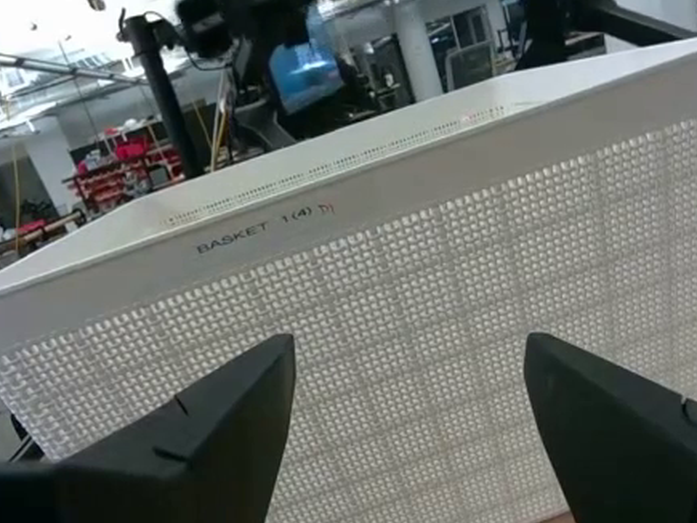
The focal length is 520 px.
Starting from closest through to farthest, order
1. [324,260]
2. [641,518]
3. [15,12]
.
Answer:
[641,518], [324,260], [15,12]

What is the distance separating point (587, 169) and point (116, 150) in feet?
17.055

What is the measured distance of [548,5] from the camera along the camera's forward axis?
2.221ft

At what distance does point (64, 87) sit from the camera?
4.569 m

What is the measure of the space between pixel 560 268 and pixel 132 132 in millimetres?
5183

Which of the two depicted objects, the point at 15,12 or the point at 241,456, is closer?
the point at 241,456

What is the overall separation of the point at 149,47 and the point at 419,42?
12.356 feet

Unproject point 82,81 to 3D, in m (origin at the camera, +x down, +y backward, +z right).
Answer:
(-1.579, -4.586, -2.326)

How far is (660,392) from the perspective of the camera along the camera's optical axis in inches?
2.93

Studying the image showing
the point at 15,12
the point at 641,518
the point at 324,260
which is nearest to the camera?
the point at 641,518

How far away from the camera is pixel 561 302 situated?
0.182 meters

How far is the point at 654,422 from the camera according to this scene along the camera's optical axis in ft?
0.213

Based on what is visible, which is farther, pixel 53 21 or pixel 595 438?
pixel 53 21

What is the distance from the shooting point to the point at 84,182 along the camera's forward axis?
479.4cm

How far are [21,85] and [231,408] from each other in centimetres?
543.4

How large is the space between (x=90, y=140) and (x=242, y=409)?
532.0 cm

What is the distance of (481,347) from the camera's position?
18.4 cm

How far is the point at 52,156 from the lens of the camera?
4.695 meters

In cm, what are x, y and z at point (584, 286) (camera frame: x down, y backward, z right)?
(0.9, -18.1, 8.4)

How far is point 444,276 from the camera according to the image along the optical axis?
170 millimetres

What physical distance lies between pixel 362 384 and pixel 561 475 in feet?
0.325

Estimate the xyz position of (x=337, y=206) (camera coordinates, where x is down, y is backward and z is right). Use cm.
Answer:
(-1.7, -15.8, -0.3)
